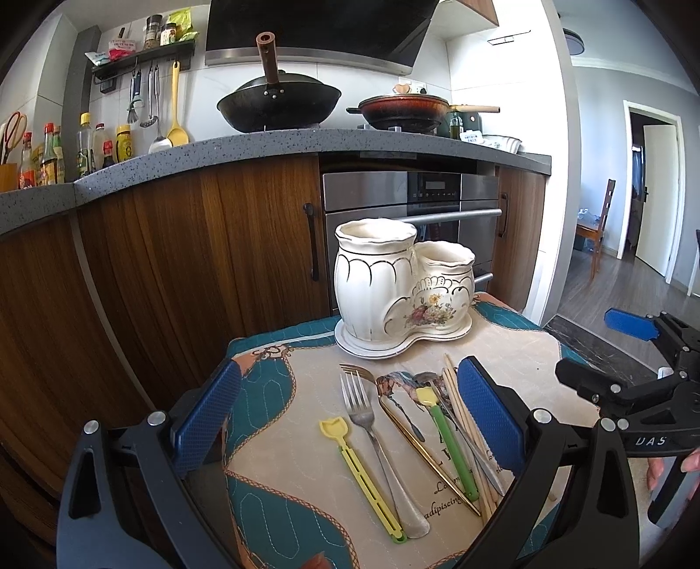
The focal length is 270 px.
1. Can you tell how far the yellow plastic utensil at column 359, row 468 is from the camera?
18.5 cm
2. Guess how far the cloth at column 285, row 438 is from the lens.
21.7 cm
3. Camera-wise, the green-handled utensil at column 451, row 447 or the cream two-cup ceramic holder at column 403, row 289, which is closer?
The green-handled utensil
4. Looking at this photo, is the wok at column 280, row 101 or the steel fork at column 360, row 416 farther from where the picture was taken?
The wok
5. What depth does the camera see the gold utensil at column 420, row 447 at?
20.1 cm
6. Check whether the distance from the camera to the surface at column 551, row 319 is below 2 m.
Yes
